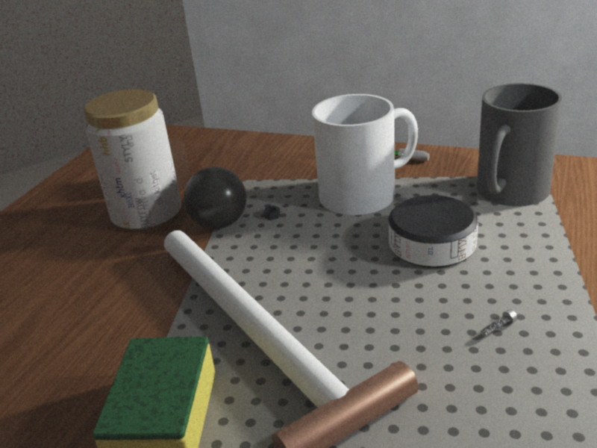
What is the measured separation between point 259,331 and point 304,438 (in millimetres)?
118

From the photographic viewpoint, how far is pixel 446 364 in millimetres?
522

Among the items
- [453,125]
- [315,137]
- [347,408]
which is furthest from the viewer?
[453,125]

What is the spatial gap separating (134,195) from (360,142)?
24.4 centimetres

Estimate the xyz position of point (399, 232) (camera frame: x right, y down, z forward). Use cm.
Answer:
(9.5, 0.8, 62.7)

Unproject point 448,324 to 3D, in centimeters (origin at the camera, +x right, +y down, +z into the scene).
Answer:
(12.6, 8.4, 56.1)

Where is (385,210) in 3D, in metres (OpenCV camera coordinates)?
(0.095, -0.015, 0.725)

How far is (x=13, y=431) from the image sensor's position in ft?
1.653

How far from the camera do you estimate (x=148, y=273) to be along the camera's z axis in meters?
0.664

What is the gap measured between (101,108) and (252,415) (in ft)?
1.185

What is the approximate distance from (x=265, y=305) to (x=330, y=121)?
245 mm

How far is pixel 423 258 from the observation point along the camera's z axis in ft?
2.039

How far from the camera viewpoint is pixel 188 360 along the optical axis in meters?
0.494

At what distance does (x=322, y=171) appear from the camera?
28.28 inches

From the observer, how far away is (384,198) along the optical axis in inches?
28.49

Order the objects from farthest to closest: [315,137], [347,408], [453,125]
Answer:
[453,125] → [315,137] → [347,408]

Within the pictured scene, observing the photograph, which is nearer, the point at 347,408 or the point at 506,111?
the point at 347,408

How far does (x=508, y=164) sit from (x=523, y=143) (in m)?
0.027

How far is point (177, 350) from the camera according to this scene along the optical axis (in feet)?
1.654

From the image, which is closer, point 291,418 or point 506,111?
point 291,418

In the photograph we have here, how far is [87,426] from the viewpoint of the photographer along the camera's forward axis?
501 mm

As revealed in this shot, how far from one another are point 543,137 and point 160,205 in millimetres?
405

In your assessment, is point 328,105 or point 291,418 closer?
point 291,418
